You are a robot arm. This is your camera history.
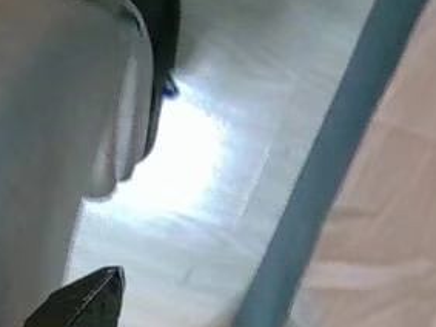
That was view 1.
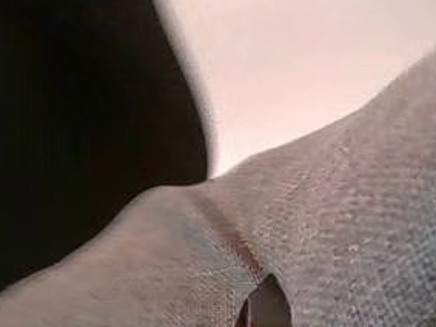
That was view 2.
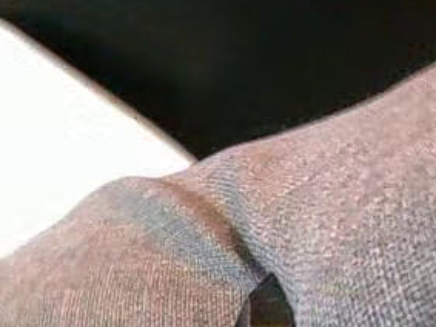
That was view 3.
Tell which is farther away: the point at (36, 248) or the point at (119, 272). The point at (36, 248)
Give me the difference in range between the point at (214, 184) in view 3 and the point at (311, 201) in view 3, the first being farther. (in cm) Approx. 3.4cm
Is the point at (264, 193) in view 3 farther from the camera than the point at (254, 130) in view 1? No
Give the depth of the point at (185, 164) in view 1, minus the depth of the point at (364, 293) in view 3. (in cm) 56.4cm
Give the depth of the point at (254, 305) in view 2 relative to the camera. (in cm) Approx. 8.9cm
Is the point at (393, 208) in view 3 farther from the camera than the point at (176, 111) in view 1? No
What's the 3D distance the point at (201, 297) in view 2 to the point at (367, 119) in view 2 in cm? Approx. 5.2cm
